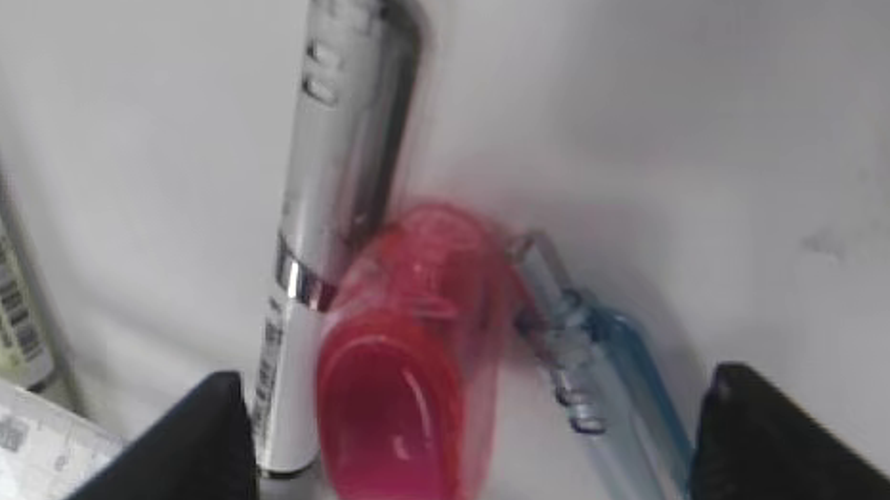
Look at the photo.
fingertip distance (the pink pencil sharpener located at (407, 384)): 12 mm
